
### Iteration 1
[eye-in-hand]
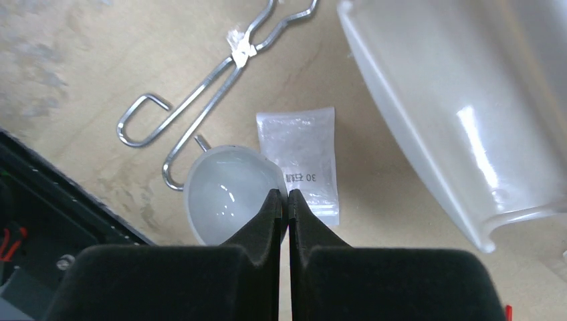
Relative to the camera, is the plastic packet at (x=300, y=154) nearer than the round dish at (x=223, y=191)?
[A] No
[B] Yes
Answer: A
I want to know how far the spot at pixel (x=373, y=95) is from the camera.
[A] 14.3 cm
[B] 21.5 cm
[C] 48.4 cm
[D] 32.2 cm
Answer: B
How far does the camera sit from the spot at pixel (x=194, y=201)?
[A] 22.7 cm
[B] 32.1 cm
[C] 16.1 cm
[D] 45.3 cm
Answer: C

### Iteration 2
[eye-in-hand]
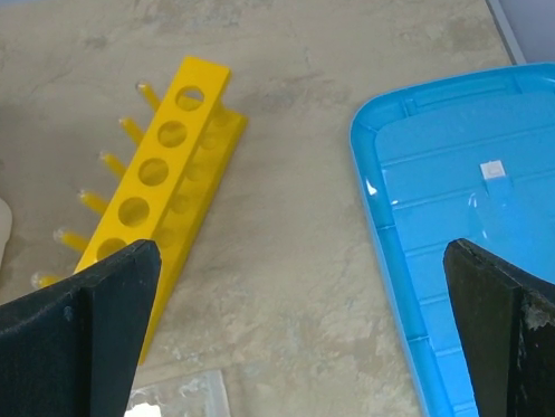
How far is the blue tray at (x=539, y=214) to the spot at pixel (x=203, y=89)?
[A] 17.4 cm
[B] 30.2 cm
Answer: B
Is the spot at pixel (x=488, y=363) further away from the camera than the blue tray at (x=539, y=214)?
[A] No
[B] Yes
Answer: A
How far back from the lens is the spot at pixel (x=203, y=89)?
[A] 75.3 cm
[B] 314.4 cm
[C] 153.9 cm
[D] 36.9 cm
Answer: D

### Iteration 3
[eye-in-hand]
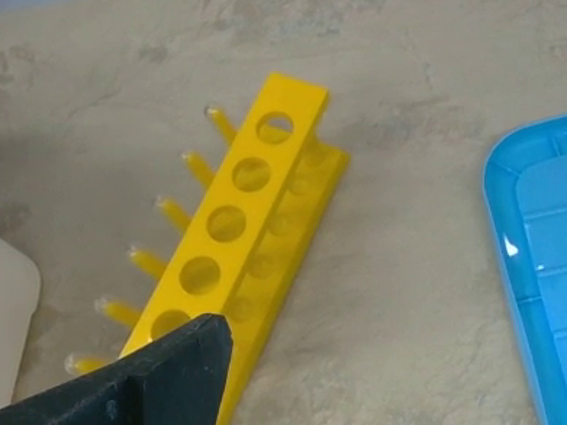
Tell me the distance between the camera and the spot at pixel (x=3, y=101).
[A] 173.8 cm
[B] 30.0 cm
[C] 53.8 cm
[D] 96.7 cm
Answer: C
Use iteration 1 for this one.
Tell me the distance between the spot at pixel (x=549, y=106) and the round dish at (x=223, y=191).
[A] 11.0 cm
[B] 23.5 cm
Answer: B
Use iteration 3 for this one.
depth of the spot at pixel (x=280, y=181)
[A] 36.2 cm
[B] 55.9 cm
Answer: A
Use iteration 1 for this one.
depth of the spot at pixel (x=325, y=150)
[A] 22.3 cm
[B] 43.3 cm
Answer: A
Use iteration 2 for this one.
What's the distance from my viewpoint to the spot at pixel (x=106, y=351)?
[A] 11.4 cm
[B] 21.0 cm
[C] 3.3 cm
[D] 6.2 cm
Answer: A
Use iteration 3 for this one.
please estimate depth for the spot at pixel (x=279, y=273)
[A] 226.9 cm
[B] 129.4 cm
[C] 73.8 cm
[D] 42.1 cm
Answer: D
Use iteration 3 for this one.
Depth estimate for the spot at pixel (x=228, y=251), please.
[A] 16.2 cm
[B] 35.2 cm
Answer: B
